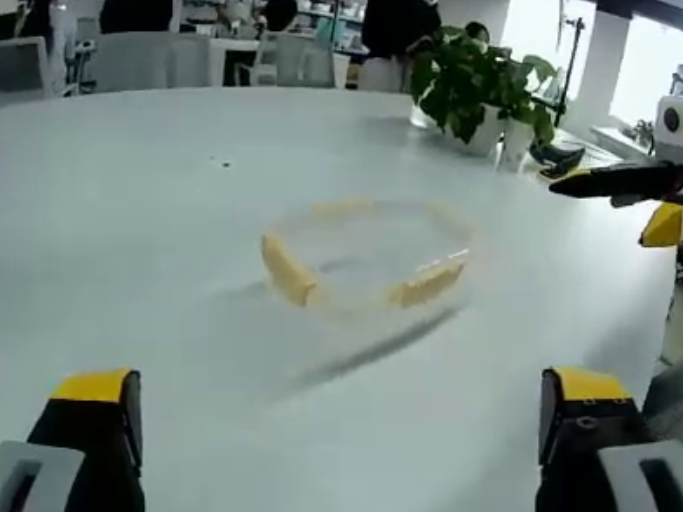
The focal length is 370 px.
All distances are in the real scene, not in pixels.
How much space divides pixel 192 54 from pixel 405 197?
1222 mm

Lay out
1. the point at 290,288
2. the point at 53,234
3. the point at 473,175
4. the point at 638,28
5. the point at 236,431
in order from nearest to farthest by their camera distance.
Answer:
1. the point at 236,431
2. the point at 290,288
3. the point at 53,234
4. the point at 473,175
5. the point at 638,28

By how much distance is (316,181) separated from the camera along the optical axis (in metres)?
0.530

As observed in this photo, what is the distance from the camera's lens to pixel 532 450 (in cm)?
21.3

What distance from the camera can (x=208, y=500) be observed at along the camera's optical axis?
163 millimetres

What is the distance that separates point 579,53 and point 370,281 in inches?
239.07

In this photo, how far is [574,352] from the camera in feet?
0.987

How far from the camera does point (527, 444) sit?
0.217m

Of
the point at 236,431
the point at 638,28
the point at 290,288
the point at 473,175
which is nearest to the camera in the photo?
the point at 236,431

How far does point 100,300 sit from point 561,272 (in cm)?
51.6

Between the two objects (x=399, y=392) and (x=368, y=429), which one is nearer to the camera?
(x=368, y=429)

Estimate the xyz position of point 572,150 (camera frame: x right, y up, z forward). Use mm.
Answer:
(635, 270, 839)

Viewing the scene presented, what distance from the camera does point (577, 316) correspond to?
0.350 m

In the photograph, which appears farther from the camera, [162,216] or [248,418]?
[162,216]

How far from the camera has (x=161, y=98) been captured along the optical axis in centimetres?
82.9

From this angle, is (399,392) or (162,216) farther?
(162,216)

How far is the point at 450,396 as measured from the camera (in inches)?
9.99

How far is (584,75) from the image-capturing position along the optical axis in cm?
426.6

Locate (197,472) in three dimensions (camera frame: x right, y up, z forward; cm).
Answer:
(-8.3, -12.9, 17.6)

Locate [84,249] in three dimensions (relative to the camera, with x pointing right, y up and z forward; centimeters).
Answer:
(-26.0, -0.4, 30.9)

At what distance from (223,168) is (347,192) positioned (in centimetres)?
18.9

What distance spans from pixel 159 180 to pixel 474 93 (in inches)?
25.03

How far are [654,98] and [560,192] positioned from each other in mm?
5810
